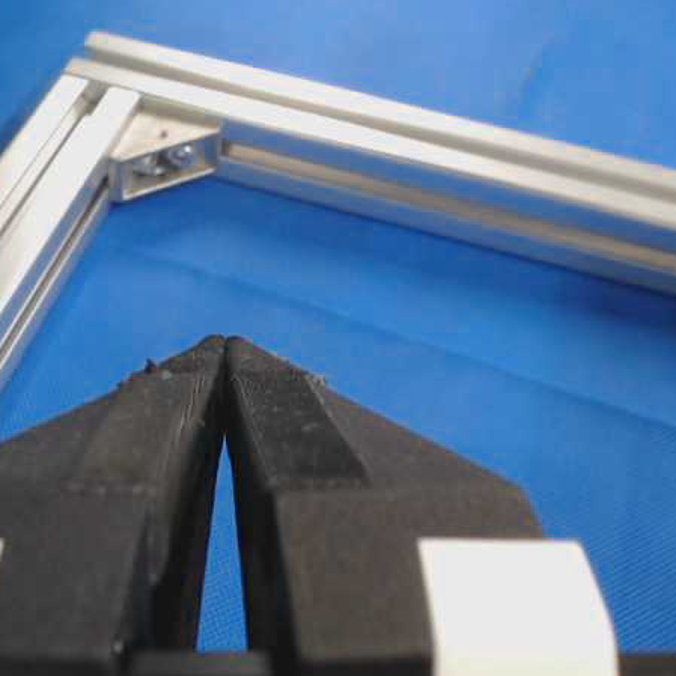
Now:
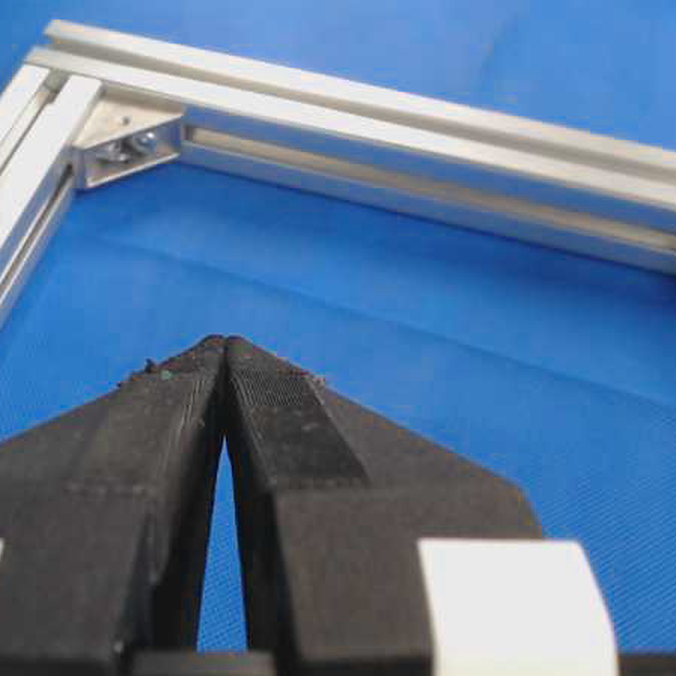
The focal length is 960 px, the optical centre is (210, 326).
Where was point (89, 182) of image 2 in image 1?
[125, 195]
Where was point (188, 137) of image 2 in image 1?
[225, 152]
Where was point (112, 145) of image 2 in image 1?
[148, 158]
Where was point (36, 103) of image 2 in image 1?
[74, 114]
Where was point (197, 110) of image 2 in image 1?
[234, 125]
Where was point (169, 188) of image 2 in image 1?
[203, 203]
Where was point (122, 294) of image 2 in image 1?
[154, 308]
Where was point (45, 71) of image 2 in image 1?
[84, 82]
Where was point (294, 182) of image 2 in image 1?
[329, 201]
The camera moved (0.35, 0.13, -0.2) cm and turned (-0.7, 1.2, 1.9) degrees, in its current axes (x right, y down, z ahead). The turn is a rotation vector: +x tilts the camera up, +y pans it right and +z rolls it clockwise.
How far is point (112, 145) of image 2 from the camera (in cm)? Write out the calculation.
Same point in image 1: (148, 158)
Lens distortion: small
With the camera's turn undone = (148, 158) rotated by (0.7, -1.2, -1.9) degrees = (122, 148)
Parallax in x = 122 - 112 = 10 px
Pixels from centre = 122 - 210 = -88 px
Depth = (focal length * move right - pixels from centre * move ahead) / parallax = (960 * 0.35 - (-88) * (-0.2)) / 10 = (336 - 17.6) / 10 = 318.4 / 10 = 31.8 cm
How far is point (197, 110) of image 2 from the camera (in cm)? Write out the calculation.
Same point in image 1: (234, 125)
Lens distortion: small
With the camera's turn undone = (234, 125) rotated by (0.7, -1.2, -1.9) degrees = (207, 112)
Parallax in x = 207 - 197 = 10 px
Pixels from centre = 207 - 210 = -3 px
Depth = (focal length * move right - pixels from centre * move ahead) / parallax = (960 * 0.35 - (-3) * (-0.2)) / 10 = (336 - 0.6) / 10 = 335.4 / 10 = 33.5 cm
